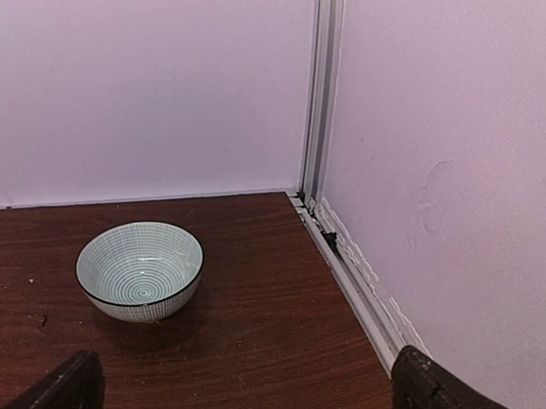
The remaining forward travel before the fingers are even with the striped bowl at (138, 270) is 19.1 cm.
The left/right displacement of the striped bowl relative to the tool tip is 10.0 cm left.
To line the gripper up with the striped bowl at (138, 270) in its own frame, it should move 10.0 cm left and 10.7 cm down.
